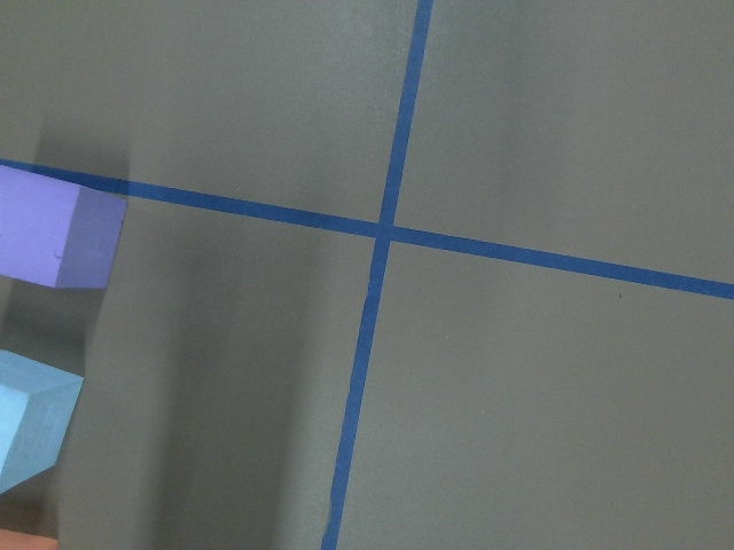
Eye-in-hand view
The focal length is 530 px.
the purple block at (57, 240) camera depth - 29.6 centimetres.
the surface at (278, 213) observed depth - 35.5 centimetres.
the blue block at (29, 425) range from camera - 30.8 centimetres.
the surface at (496, 209) range from camera - 35.6 centimetres.
distance between the blue block at (29, 425) and the purple block at (57, 240) - 11.1 centimetres.
camera depth of the surface at (187, 330) - 35.3 centimetres.
depth of the surface at (658, 442) - 35.2 centimetres.
